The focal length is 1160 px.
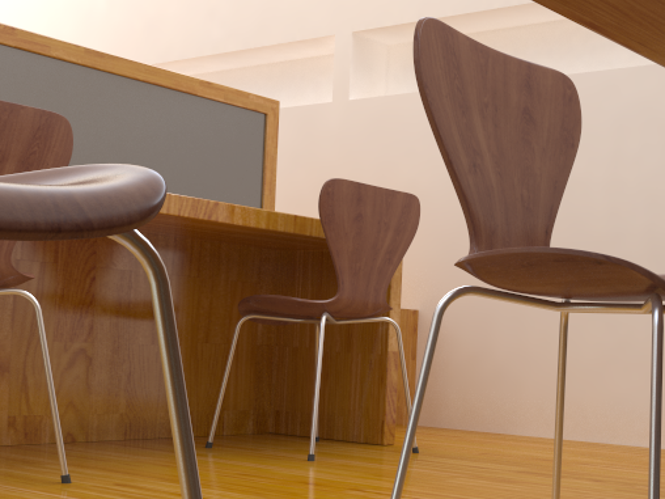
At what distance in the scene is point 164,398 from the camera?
10.7 ft

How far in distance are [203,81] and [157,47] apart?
191 cm

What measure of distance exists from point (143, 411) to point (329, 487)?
1.06m

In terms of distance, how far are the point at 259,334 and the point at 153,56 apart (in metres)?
2.14

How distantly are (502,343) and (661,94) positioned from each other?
3.21ft

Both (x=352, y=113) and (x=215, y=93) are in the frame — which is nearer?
(x=215, y=93)

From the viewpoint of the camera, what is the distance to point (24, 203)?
623mm

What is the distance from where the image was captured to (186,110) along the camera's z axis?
11.2 ft

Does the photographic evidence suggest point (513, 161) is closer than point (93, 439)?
Yes

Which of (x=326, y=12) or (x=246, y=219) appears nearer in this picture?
(x=246, y=219)

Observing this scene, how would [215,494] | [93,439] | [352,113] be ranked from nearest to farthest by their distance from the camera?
[215,494] → [93,439] → [352,113]

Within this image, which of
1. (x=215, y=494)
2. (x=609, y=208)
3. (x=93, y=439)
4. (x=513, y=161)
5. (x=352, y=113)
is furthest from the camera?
(x=352, y=113)

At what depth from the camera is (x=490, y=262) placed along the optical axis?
1.32 m

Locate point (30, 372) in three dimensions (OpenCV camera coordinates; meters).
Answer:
(-0.74, 0.31, 2.95)

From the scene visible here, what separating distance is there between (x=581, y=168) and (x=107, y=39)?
2601 mm

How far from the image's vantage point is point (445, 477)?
2.51 meters

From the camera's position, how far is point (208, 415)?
11.1 ft

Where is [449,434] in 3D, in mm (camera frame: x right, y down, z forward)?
(384, 607, 3778)

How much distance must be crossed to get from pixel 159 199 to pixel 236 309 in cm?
277

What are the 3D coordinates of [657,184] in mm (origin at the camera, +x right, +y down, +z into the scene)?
(1019, -208, 3586)

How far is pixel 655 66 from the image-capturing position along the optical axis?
3.63 metres

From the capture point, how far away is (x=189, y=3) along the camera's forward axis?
5.15m

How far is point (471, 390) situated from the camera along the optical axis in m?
3.98
